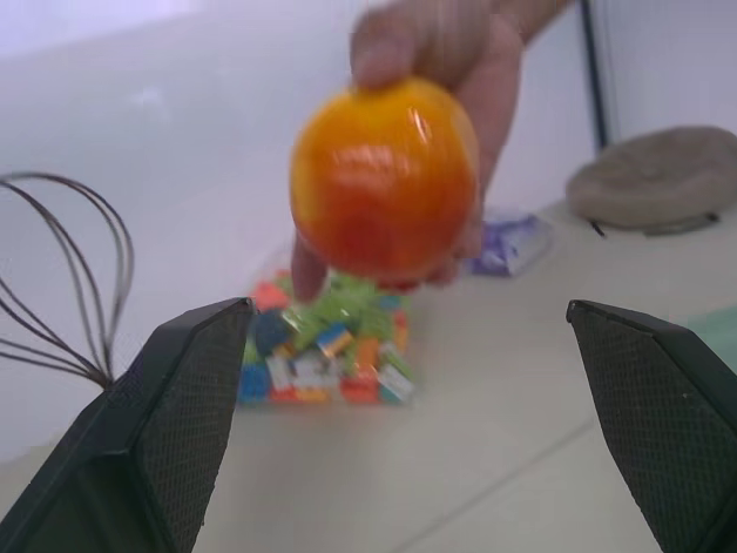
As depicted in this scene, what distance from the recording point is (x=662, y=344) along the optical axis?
74 millimetres

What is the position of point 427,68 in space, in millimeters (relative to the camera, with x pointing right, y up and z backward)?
(23, 80, -178)

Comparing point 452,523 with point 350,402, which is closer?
point 452,523

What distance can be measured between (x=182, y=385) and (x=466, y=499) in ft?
0.979

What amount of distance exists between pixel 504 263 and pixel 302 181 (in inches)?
18.59

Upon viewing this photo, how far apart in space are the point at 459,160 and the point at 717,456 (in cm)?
9.7

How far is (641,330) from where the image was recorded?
0.080 m

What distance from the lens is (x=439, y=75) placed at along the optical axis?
0.186 meters

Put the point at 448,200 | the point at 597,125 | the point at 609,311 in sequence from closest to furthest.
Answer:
the point at 609,311 < the point at 448,200 < the point at 597,125

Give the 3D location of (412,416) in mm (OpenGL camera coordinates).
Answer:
(39, -123, -407)

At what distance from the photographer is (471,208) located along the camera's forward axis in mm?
144

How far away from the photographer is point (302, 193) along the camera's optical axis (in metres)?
0.143

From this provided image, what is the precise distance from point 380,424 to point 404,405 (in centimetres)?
2.8

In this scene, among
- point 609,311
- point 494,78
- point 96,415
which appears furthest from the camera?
point 494,78

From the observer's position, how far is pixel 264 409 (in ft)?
1.612

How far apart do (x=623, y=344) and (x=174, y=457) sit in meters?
0.078

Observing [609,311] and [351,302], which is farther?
[351,302]

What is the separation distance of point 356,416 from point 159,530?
38.0 centimetres

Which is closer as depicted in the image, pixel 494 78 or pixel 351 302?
pixel 494 78

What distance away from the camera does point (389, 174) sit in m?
0.130

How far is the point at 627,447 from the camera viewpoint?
0.083 metres

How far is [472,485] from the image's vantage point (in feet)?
1.061

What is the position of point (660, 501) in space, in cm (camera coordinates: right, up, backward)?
(4.7, -3.6, -7.3)
